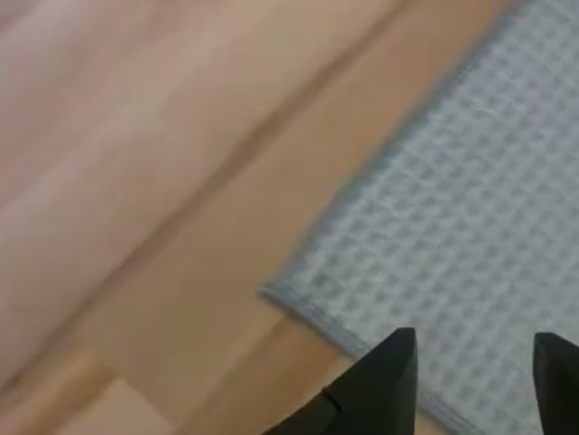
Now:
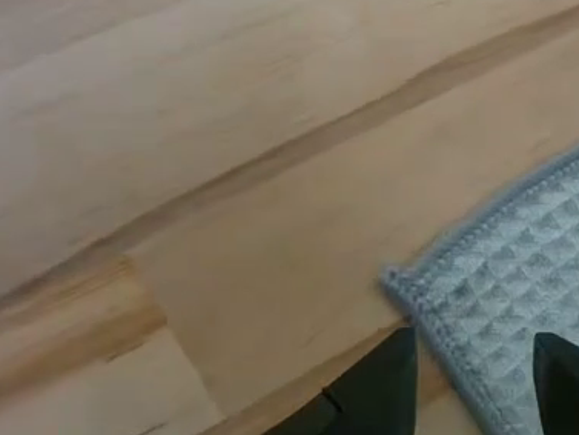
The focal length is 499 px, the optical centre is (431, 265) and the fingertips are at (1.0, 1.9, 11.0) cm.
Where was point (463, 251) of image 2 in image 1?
[312, 250]
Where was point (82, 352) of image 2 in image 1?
[62, 414]
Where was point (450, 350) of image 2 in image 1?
[327, 325]
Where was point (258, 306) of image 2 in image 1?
[179, 339]
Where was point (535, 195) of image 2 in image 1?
[356, 192]
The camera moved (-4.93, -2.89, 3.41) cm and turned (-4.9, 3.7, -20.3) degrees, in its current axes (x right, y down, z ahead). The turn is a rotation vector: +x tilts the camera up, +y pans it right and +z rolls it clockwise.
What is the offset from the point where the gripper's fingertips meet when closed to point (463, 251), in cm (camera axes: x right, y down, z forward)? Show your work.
Same point in image 1: (312, 250)
Lens distortion: small
With the camera's turn undone = (312, 250) rotated by (4.9, -3.7, 20.3) degrees = (297, 160)
Disparity in x = 297 - 463 = -166 px
Pixels from centre = 297 - 431 = -134 px
Depth = (focal length * move right - pixels from centre * move ahead) / disparity = (499 * (-4.93) - (-134) * 3.41) / (-166) = (-2460.07 - (-456.94)) / (-166) = -2003.13 / (-166) = 12.1 cm
Right of the camera = (x - centre x) * depth / focal length = (463 - 431) * 12.1 / 499 = 0.8 cm
Down from the camera = (y - centre y) * depth / focal length = (251 - 265) * 12.1 / 499 = -0.3 cm
From the fingertips = (right, down, depth) - fingertips = (0.8, -0.3, 12.1) - (1.0, 1.9, 11.0) = (-0.2, -2.2, 1.1) cm
Is that point where the fingertips would close? no
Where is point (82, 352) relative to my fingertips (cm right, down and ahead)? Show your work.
Same point in image 1: (62, 414)
Lens distortion: small
With the camera's turn undone = (62, 414) rotated by (4.9, -3.7, 20.3) degrees = (-9, 229)
Disparity in y = 229 - 352 = -123 px
Pixels from centre = 229 - 265 = -36 px
Depth = (focal length * move down - pixels from centre * move ahead) / disparity = (499 * (-2.89) - (-36) * 3.41) / (-123) = (-1442.11 - (-122.76)) / (-123) = -1319.35 / (-123) = 10.7 cm
Right of the camera = (x - centre x) * depth / focal length = (82 - 431) * 10.7 / 499 = -7.5 cm
Down from the camera = (y - centre y) * depth / focal length = (352 - 265) * 10.7 / 499 = 1.9 cm
From the fingertips = (right, down, depth) - fingertips = (-7.5, 1.9, 10.7) - (1.0, 1.9, 11.0) = (-8.5, 0.0, -0.3) cm
Is that point where the fingertips would close? no
